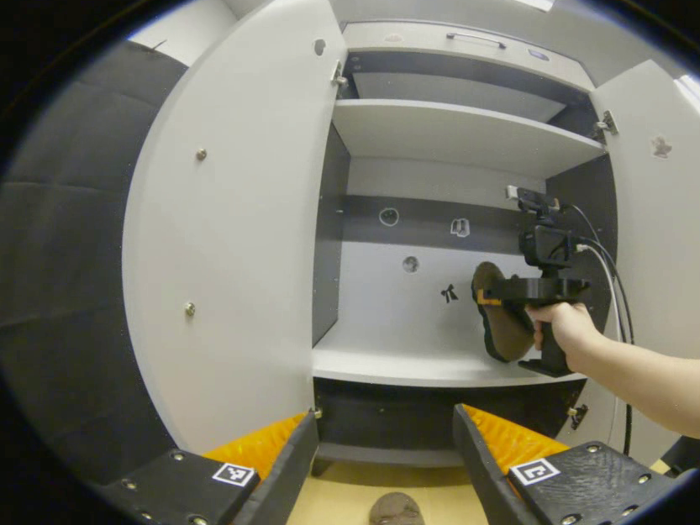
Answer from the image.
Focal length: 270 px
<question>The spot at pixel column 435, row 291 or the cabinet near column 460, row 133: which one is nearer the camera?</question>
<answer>the cabinet near column 460, row 133</answer>
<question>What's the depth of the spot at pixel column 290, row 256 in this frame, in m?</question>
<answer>0.285 m</answer>
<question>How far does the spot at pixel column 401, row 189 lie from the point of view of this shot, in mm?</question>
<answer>583 mm</answer>
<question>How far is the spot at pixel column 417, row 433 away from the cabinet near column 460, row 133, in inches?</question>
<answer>24.8 in</answer>
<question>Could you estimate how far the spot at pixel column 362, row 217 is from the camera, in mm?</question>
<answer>603 mm</answer>
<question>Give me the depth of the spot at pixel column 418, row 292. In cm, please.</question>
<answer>58.7 cm</answer>
